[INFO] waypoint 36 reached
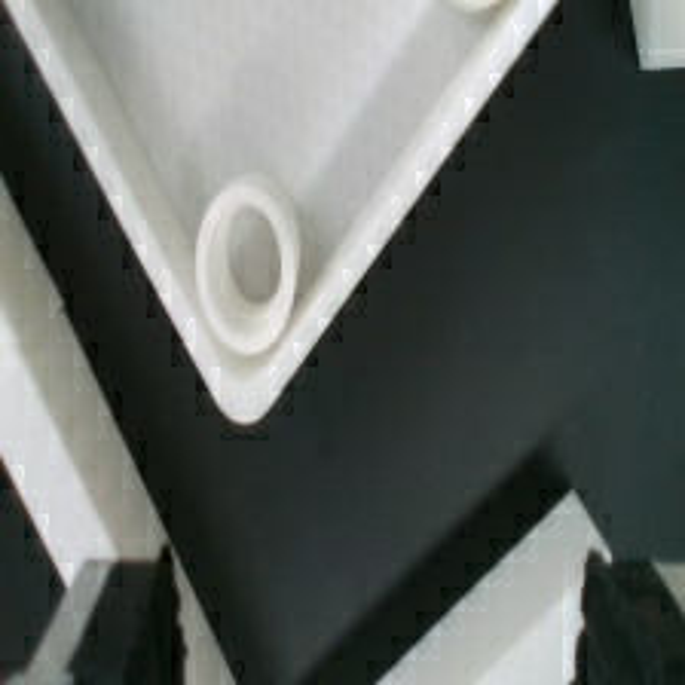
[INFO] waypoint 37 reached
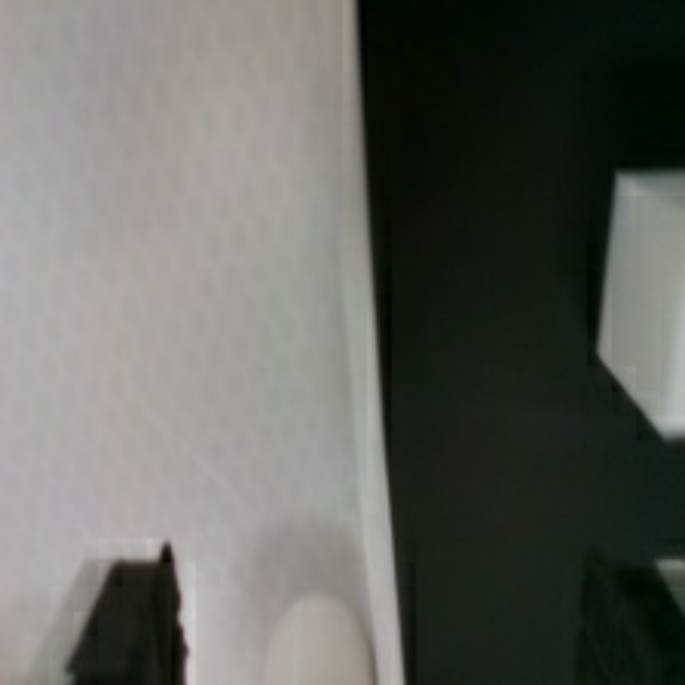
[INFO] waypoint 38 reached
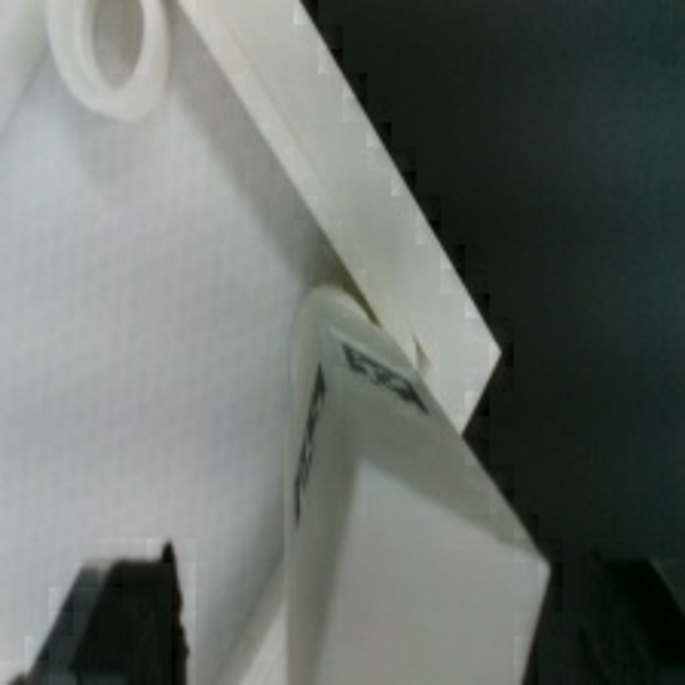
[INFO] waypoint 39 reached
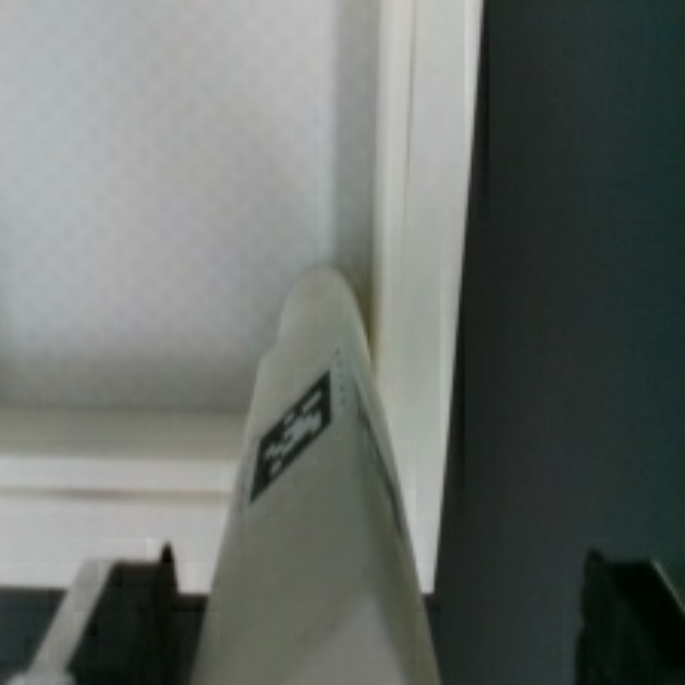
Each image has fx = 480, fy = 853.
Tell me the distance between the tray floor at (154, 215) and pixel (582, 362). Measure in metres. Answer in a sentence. The actual distance between the tray floor at (154, 215) and pixel (582, 362) is close to 0.173 m.
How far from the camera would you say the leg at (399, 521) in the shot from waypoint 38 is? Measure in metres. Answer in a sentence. From where the picture was taken, the leg at (399, 521) in the shot from waypoint 38 is about 0.069 m away.
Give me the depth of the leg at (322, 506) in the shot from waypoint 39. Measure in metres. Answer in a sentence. The camera sees the leg at (322, 506) in the shot from waypoint 39 at a depth of 0.081 m.
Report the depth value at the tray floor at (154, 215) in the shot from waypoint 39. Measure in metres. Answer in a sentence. The distance from the camera to the tray floor at (154, 215) in the shot from waypoint 39 is 0.177 m.
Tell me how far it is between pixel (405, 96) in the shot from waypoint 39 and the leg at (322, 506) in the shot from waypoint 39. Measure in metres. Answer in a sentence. Measured in 3D, the distance from pixel (405, 96) in the shot from waypoint 39 to the leg at (322, 506) in the shot from waypoint 39 is 0.093 m.
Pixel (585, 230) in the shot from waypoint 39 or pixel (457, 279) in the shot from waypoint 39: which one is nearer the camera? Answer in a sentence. Of pixel (585, 230) in the shot from waypoint 39 and pixel (457, 279) in the shot from waypoint 39, the camera is closer to pixel (457, 279) in the shot from waypoint 39.
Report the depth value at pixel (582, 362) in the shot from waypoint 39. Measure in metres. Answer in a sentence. Pixel (582, 362) in the shot from waypoint 39 has a depth from the camera of 0.202 m.
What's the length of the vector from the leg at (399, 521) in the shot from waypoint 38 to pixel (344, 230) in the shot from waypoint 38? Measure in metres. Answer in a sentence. Taking depth into account, the leg at (399, 521) in the shot from waypoint 38 and pixel (344, 230) in the shot from waypoint 38 are 0.111 m apart.
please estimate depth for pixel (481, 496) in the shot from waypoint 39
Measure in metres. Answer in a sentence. Along the camera's viewing axis, pixel (481, 496) in the shot from waypoint 39 is 0.209 m out.
